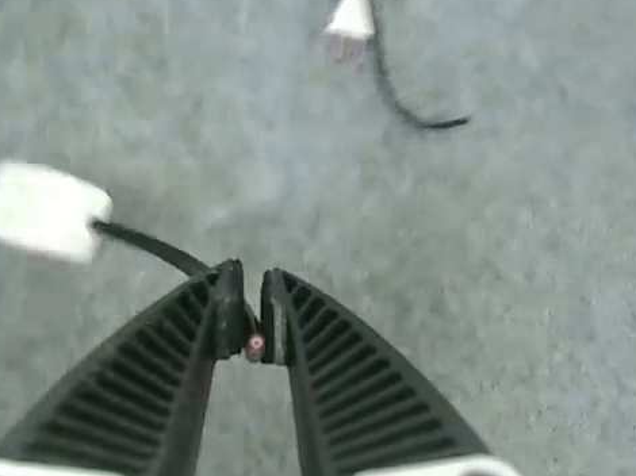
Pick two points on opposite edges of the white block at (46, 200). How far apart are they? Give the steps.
True span ≈ 3.8 cm
Edges: (28, 251), (57, 170)
Apparent span = √((57 − 28)² + (251 − 170)²) = 86 px
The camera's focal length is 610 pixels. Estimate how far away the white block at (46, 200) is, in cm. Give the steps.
Distance from the camera = focal length × true span / apparent span = 610 × 3.8 / 86 = 27.0 cm
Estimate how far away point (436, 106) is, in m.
0.359
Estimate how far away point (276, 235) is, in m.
0.321
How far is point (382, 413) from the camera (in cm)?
8.9
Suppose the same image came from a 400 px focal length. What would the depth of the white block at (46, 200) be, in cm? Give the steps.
Distance from the camera = focal length × true span / apparent span = 400 × 3.8 / 86 = 17.7 cm
